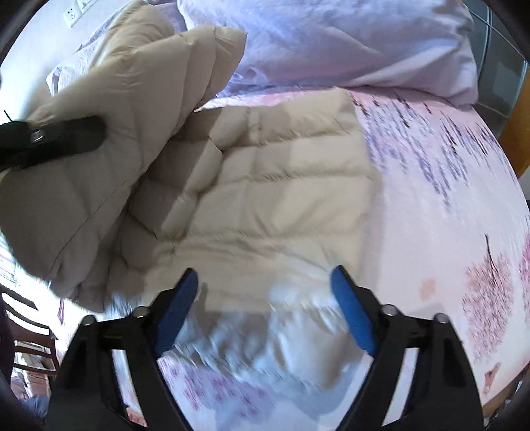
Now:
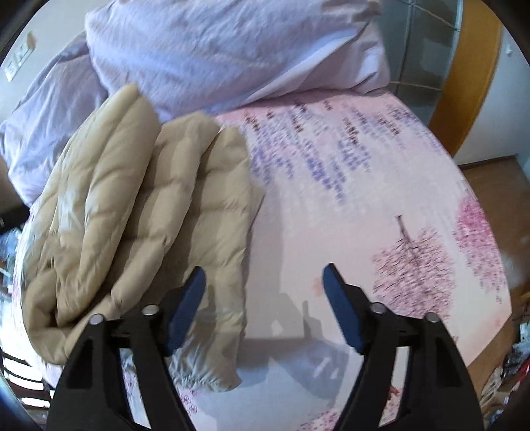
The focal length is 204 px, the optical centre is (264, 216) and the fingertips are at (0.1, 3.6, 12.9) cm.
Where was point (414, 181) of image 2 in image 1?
[498, 205]
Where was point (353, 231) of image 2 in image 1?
[455, 240]
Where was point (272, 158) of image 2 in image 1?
[385, 147]
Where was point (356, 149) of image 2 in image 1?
[457, 160]
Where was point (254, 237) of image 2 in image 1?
[373, 225]
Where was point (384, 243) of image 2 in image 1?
[475, 258]
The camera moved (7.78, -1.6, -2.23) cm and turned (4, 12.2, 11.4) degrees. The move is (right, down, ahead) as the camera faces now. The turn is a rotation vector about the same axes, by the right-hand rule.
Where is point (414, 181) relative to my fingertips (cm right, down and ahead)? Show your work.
In image 1: (498, 205)
Lens distortion: too large to triangulate
Depth ≈ 23.5 cm
Right of the camera ≈ 21.8 cm
Down from the camera ≈ -5.1 cm
From the fingertips = (right, down, depth) - fingertips = (21.8, -5.1, 23.5) - (0.1, 3.6, 12.9) = (21.7, -8.7, 10.6) cm
Would the fingertips close on that exact spot? no
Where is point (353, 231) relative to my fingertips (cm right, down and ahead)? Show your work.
In image 1: (455, 240)
Lens distortion: too large to triangulate
Depth ≈ 21.2 cm
Right of the camera ≈ 9.9 cm
Down from the camera ≈ 1.7 cm
From the fingertips = (right, down, depth) - fingertips = (9.9, 1.7, 21.2) - (0.1, 3.6, 12.9) = (9.8, -1.9, 8.3) cm
Would the fingertips close on that exact spot? no
